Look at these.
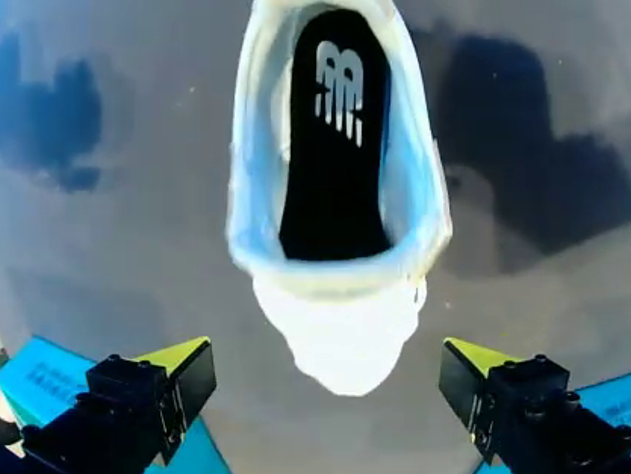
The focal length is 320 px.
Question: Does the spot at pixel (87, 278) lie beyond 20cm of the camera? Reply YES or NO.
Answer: YES

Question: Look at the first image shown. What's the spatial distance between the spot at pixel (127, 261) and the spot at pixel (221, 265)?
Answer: around 11.2cm

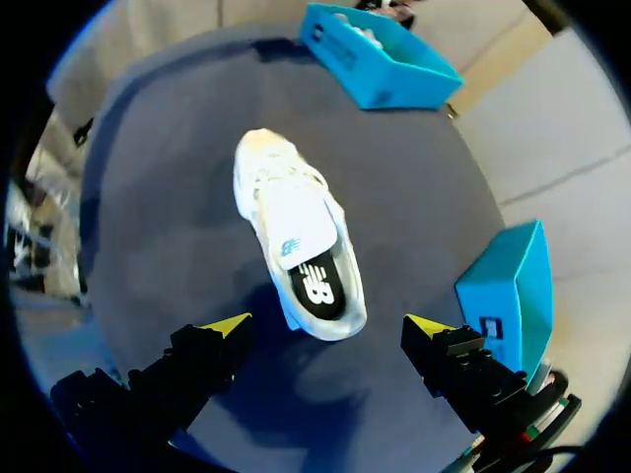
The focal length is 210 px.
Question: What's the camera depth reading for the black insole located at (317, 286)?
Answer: around 24.6cm

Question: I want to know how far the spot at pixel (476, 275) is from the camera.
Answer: around 33.0cm

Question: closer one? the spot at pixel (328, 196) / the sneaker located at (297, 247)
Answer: the sneaker located at (297, 247)

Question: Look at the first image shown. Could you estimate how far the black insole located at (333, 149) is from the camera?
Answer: around 17.8cm

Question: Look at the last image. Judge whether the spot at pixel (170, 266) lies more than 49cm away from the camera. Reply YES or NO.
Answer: NO

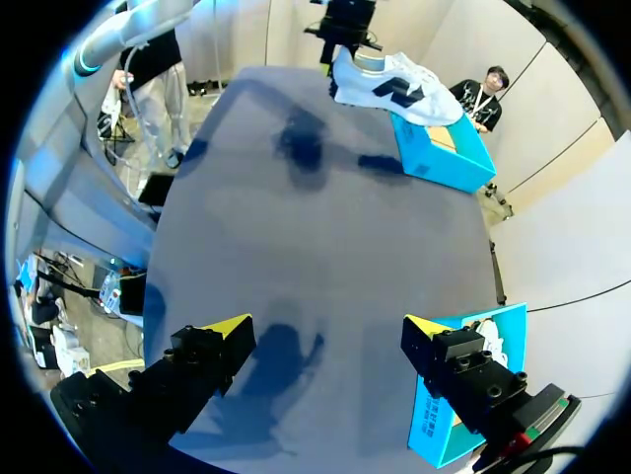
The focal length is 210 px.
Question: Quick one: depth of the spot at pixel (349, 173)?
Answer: around 52.1cm

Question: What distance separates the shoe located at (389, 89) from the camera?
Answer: around 29.6cm

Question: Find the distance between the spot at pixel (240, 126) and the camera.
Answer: around 51.3cm

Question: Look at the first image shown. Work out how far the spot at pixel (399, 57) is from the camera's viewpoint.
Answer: around 11.8cm

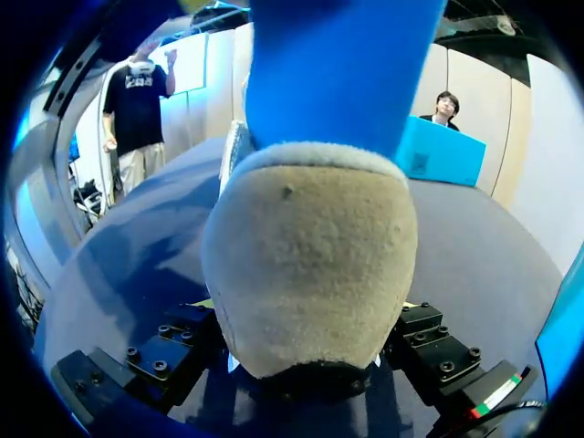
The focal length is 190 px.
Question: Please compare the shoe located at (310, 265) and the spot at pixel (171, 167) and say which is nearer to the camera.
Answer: the shoe located at (310, 265)

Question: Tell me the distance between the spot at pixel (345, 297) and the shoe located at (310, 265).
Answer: around 1.4cm

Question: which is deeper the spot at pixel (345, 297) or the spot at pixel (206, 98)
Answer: the spot at pixel (206, 98)

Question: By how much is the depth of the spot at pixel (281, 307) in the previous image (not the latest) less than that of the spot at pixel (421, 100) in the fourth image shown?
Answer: 95.2cm

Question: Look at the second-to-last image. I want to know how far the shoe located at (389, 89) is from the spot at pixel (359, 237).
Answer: around 32.5cm

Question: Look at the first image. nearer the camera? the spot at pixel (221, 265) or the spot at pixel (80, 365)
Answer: the spot at pixel (221, 265)

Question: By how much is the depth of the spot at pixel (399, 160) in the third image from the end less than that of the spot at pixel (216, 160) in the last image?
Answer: 8.2cm

